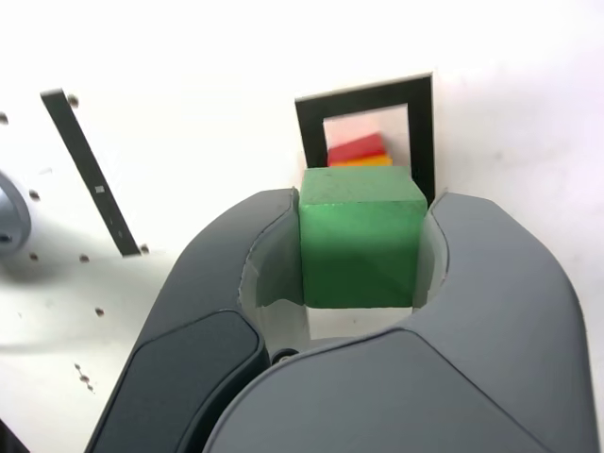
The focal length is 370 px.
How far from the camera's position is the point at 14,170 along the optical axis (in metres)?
0.311

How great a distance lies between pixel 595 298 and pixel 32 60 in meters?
0.506

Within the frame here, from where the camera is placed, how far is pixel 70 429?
19.30 inches

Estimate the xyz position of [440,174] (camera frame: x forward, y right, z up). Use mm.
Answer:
(287, 110, 41)

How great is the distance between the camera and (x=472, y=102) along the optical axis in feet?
0.855

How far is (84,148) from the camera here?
298 mm

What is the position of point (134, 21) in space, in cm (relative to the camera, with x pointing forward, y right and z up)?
(25.1, -11.3, 14.2)

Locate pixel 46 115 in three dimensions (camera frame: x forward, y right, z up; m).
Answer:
(0.287, -0.198, 0.088)

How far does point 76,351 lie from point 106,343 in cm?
4.1

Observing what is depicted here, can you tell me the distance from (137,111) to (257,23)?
0.113 m

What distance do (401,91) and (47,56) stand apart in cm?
25.7

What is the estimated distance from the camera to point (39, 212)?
330 mm

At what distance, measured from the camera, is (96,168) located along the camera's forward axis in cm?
30.6

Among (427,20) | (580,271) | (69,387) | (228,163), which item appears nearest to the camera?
(427,20)

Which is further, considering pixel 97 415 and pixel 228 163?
pixel 97 415

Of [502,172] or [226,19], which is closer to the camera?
[226,19]

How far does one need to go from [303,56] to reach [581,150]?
8.52 inches

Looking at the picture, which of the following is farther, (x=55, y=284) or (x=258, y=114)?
(x=55, y=284)

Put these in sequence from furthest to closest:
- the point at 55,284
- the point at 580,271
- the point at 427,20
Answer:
the point at 55,284 > the point at 580,271 > the point at 427,20

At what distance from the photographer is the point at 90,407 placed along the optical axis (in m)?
0.463

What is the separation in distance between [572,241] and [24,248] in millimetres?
495

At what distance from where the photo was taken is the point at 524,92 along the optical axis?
0.837 ft

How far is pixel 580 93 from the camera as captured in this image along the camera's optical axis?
0.829 feet
